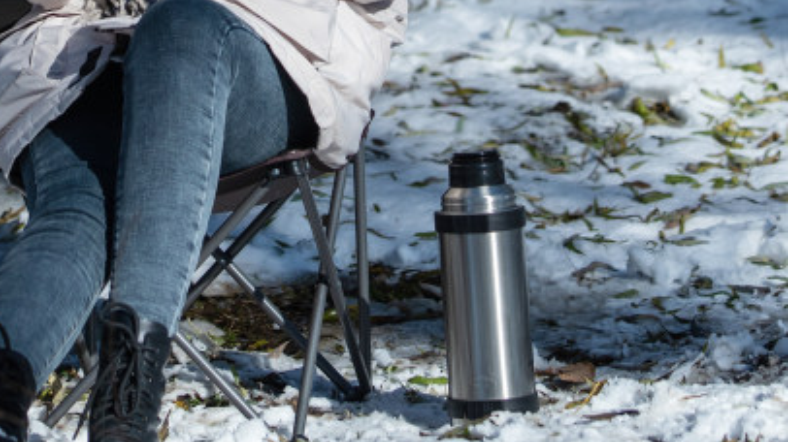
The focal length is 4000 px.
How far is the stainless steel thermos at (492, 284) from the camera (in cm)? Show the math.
Opposite edges: (475, 150), (494, 411)
Real size across the view ~ 37.7 cm
Apparent size = sqrt((494 - 475)**2 + (411 - 150)**2) = 262 px
Depth = focal length * real size / apparent size = 4000 * 37.7 / 262 = 575.6 cm
